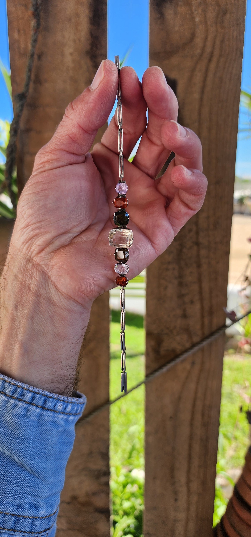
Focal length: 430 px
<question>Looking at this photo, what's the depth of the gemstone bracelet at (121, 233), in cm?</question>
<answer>22.9</answer>
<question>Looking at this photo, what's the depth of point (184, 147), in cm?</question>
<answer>23.1</answer>
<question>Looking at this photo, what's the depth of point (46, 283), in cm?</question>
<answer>25.9</answer>
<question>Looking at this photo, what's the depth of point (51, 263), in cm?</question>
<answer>26.0</answer>
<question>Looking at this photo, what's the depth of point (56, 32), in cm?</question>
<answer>28.2</answer>
